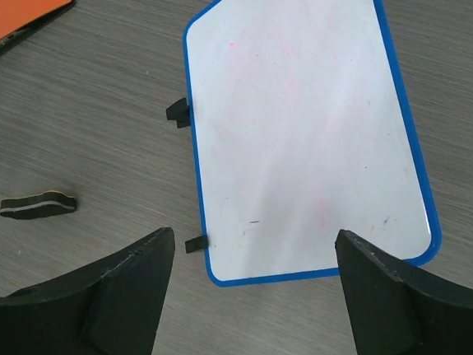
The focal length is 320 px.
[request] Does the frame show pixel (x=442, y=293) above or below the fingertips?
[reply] Below
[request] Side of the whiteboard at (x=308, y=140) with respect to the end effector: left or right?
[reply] Right
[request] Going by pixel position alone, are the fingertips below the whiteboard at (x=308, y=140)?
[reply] Yes
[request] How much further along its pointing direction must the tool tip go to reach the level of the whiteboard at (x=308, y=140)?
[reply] Approx. 0.124 m
